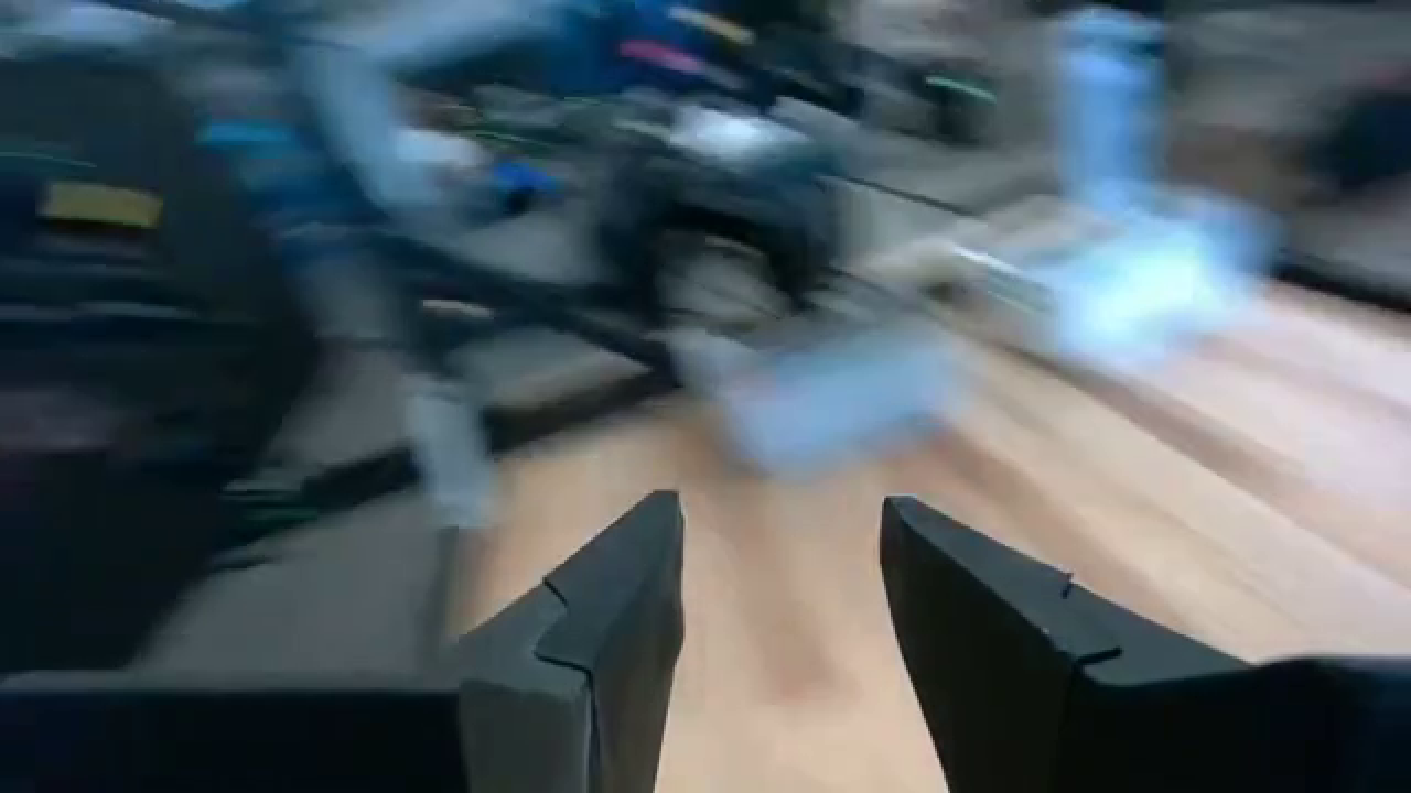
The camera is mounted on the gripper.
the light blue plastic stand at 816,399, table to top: 82 mm.
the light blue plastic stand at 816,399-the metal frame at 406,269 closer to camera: The light blue plastic stand.
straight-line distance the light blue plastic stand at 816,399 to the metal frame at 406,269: 369 mm.
